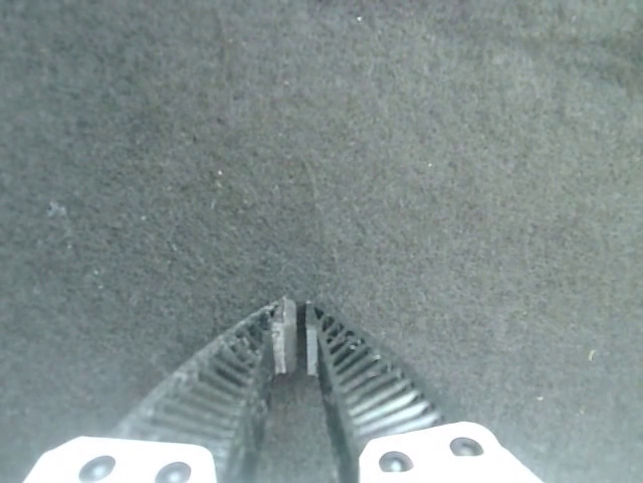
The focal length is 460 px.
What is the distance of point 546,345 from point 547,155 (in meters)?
0.06

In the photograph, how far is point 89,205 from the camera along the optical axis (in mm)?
137

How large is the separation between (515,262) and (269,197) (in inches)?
3.09

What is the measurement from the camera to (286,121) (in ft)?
0.46

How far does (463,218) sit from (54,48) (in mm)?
133

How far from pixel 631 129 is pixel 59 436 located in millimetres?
198

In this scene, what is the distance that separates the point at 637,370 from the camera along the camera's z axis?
0.14 meters

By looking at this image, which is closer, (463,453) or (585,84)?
(463,453)

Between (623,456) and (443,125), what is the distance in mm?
117

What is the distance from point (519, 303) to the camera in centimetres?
14.1

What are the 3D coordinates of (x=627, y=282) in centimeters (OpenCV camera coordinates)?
(9.6, 1.5, 14.2)

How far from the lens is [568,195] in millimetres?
143

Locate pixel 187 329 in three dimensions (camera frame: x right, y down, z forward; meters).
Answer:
(-0.039, 0.028, 0.137)

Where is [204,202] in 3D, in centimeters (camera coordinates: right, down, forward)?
(-3.4, -1.0, 13.8)

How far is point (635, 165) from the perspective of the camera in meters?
0.14

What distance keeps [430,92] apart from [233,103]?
0.06 m

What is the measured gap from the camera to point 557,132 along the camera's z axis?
0.14 m

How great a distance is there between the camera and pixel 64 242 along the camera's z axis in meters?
0.14

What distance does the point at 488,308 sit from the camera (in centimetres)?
14.1

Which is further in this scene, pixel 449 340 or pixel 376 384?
pixel 449 340

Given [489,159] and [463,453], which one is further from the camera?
[489,159]
